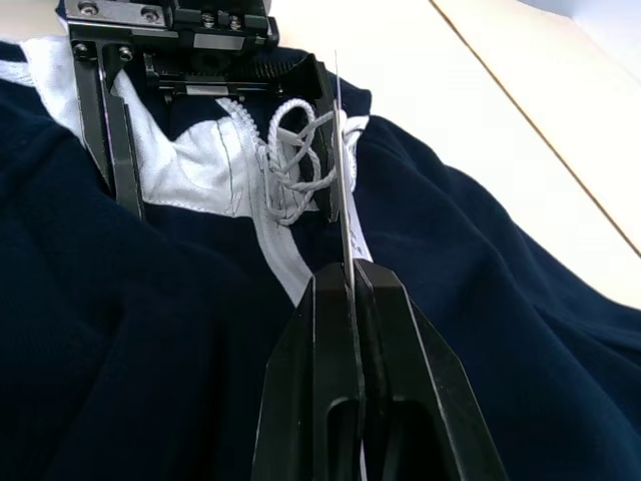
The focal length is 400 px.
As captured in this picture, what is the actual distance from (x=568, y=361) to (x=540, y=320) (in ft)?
0.053

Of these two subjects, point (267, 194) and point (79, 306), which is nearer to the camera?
point (79, 306)

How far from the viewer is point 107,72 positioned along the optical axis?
138mm

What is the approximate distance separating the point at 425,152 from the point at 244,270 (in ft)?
0.425

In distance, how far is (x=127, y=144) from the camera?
13.4 centimetres

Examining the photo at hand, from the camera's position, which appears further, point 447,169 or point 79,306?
point 447,169

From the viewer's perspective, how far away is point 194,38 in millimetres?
148

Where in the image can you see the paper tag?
(343, 170)

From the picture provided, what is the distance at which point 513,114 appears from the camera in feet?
1.130

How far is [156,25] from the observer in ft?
0.460

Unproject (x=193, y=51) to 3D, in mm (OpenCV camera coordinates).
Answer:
(-48, -74, 154)

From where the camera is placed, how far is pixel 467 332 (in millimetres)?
143

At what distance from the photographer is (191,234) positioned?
13.4cm

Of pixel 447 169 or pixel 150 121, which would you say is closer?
pixel 150 121

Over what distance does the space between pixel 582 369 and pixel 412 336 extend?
0.324 feet

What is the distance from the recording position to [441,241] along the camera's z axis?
166mm

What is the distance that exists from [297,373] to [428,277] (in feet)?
0.335

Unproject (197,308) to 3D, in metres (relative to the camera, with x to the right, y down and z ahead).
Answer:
(-0.033, 0.019, 0.109)
